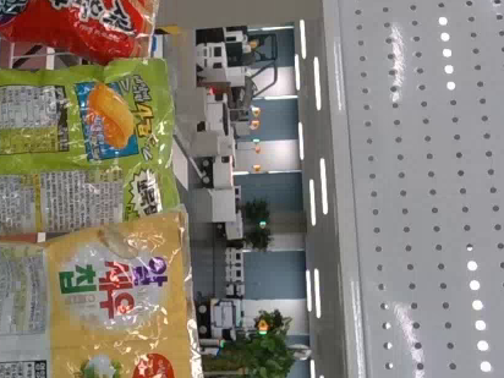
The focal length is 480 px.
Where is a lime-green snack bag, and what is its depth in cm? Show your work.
Location: (64, 149)
Edges: (40, 71), (50, 231)
Size in pixels = √((50 − 40)² + (231 − 71)²) = 160 px
Physical size ≈ 13.7 cm
Distance = focal length × physical size ÷ size in pixels = 480 × 13.7 ÷ 160 = 41.1 cm
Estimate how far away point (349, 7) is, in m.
0.46
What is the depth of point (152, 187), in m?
0.45
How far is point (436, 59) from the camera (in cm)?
43.3
